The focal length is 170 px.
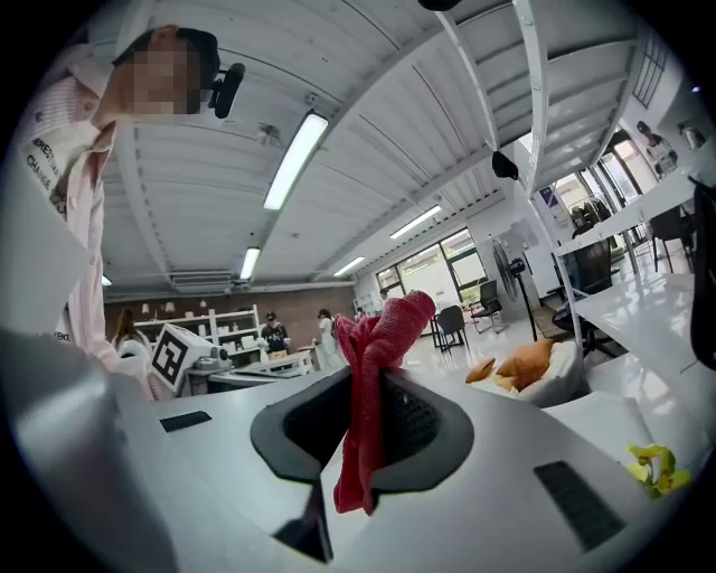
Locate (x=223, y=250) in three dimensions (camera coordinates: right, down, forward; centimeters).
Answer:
(-245.5, -55.7, 238.0)

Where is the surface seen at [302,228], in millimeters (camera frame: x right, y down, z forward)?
(-1068, -906, 2688)

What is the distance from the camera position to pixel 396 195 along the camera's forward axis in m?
2.55

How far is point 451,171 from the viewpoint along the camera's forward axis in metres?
2.10

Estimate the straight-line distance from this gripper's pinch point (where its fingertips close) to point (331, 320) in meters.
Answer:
3.38

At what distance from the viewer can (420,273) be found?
4.23 m

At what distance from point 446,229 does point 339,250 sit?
2.60m

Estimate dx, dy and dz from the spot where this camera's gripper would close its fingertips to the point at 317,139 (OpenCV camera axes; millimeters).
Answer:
(-374, -1174, 957)

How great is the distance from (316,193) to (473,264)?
11.770 feet

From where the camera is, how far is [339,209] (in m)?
2.54

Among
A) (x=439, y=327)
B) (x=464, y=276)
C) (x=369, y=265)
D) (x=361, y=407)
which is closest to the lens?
(x=361, y=407)

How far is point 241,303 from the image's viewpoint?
10.797 feet

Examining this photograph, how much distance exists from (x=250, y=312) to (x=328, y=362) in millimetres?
1922

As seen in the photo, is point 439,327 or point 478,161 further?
point 439,327

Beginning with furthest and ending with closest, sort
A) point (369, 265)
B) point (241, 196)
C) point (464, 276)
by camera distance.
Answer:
point (369, 265)
point (464, 276)
point (241, 196)

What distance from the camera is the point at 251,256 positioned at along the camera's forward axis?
2333 millimetres

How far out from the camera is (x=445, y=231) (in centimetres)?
374.5

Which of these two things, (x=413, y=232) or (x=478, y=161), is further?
(x=413, y=232)

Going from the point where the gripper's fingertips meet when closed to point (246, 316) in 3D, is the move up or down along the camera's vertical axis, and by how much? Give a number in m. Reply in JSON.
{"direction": "down", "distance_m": 0.673}

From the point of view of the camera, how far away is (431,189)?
2351 millimetres

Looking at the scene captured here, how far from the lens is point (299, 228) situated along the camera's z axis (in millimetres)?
2663

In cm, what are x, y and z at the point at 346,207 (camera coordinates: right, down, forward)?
(-31.0, -118.7, 254.0)

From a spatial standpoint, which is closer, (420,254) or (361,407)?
(361,407)

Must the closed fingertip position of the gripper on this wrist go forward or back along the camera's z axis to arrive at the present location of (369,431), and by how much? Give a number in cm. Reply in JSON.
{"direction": "back", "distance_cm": 2.9}

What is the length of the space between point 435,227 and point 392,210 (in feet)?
5.23

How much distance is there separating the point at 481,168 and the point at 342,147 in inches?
92.38

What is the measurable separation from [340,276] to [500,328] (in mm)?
3808
